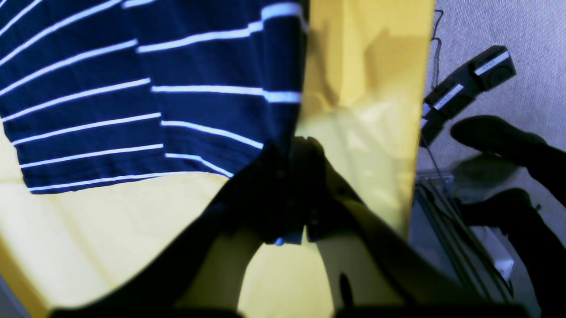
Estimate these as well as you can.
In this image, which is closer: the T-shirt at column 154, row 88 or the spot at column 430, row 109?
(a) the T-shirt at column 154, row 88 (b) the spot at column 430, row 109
a

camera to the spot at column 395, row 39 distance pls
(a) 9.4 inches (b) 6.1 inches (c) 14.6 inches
b

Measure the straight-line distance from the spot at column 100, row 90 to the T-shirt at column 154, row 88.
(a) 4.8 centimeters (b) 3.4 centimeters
a

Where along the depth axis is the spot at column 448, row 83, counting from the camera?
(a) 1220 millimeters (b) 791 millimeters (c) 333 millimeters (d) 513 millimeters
b

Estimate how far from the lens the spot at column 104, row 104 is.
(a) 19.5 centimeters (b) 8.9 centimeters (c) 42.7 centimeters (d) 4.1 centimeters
a

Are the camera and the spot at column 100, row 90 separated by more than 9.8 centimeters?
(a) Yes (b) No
a

